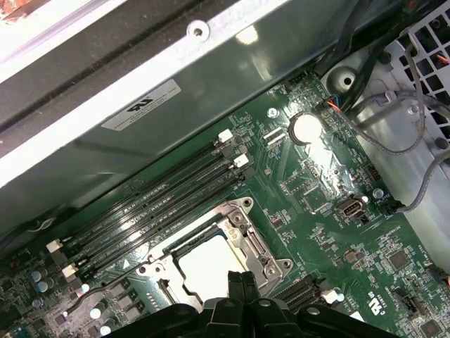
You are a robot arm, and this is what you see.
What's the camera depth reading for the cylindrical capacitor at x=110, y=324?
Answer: 207 mm
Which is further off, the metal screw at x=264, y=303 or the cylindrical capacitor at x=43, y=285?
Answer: the cylindrical capacitor
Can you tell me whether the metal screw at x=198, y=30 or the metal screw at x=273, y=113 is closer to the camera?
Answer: the metal screw at x=198, y=30
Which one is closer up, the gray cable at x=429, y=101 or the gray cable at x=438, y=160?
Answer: the gray cable at x=438, y=160
